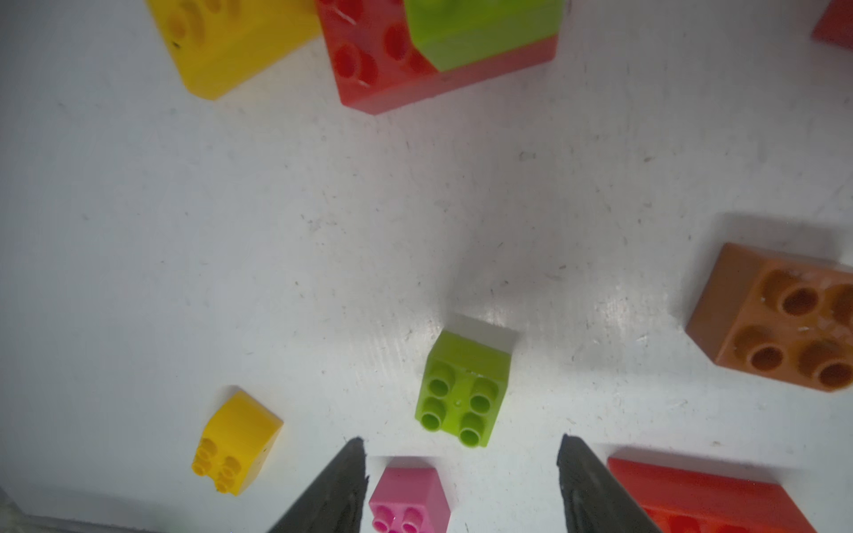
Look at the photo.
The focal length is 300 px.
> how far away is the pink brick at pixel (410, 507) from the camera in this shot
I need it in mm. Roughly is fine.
approx. 146 mm
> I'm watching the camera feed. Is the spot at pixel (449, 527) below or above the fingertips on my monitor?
below
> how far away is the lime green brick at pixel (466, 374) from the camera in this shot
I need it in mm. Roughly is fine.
approx. 112 mm
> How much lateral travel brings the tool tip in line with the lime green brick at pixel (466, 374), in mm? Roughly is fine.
5 mm to the right
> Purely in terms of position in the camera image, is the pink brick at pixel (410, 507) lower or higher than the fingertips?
lower
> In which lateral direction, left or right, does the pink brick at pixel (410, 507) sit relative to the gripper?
left
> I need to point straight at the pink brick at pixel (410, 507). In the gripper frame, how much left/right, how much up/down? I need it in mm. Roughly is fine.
20 mm to the left; 73 mm down
